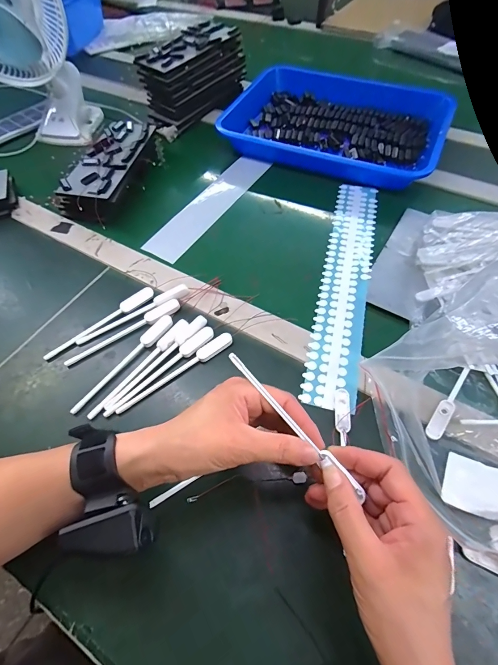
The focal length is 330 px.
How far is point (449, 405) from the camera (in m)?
0.336
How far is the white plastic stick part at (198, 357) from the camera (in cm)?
36.8
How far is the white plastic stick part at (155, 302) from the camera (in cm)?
40.6
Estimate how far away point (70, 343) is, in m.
0.402
